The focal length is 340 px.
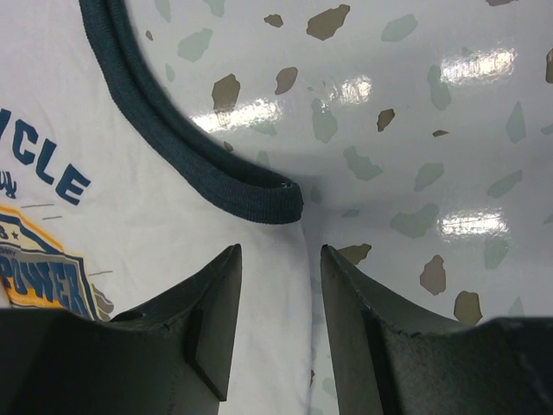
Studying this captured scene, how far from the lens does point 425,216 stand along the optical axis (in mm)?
155

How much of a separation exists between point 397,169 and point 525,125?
2.00 inches

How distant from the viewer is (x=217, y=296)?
95 mm

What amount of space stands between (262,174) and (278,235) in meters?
0.03

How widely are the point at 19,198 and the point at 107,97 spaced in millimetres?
113

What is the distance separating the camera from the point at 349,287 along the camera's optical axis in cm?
9.6

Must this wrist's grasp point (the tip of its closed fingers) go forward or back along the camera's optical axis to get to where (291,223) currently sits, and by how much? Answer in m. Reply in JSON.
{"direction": "forward", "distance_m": 0.027}

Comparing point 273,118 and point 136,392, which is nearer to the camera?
point 136,392

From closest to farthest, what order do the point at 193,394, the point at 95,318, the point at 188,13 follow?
the point at 193,394, the point at 188,13, the point at 95,318

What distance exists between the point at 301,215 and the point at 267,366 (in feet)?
0.34

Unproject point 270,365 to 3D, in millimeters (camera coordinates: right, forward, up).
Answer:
(-8, 212, -95)

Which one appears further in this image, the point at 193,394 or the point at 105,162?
the point at 105,162

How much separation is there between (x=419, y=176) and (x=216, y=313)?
0.349 feet

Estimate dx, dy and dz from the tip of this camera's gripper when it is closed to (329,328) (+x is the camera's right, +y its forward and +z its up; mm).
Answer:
(18, -24, -25)

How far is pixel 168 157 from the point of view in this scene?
0.18 m

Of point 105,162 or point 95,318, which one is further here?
point 95,318

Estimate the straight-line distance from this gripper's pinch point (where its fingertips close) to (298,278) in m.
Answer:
0.04

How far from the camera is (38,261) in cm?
24.7

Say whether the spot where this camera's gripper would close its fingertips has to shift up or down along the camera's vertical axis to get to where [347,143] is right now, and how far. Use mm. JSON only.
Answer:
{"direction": "up", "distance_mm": 49}

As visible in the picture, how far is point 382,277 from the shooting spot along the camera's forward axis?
6.73 inches

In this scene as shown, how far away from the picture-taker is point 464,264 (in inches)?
6.16

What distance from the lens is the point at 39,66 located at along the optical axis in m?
0.19

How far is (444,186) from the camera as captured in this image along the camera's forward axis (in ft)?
0.49

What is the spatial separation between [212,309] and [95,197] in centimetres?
15.9

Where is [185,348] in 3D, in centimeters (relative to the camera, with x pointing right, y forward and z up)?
(-1.9, 6.7, -2.7)

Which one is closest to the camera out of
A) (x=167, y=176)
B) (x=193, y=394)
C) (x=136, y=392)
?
(x=136, y=392)

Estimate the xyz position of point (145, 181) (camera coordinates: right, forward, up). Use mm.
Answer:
(-79, 195, 18)
